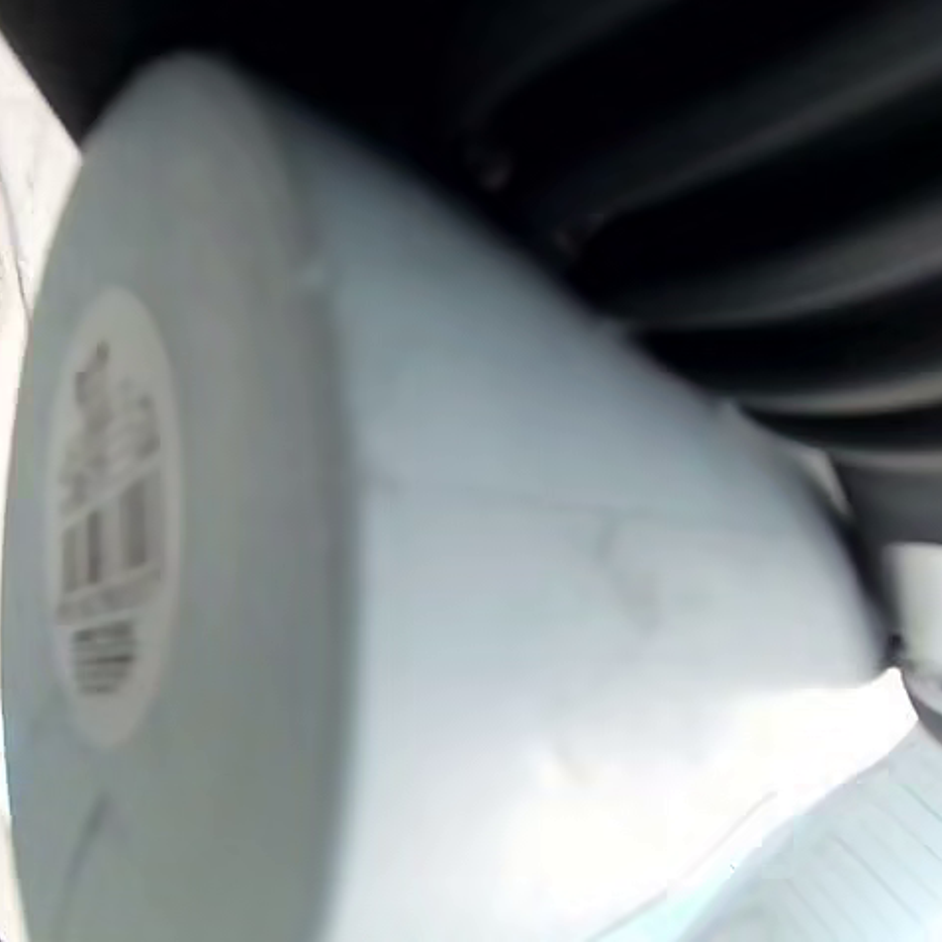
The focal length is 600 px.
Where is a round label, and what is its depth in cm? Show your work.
Location: (111, 531)
Edge pixels: (113, 291), (113, 745)
Apparent span = 745 - 291 = 454 px
Real span ≈ 5.0 cm
Depth = focal length × real span / apparent span = 600 × 5.0 / 454 = 6.6 cm
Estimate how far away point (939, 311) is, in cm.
5.0
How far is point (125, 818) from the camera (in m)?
0.065
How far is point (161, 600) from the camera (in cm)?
6.1
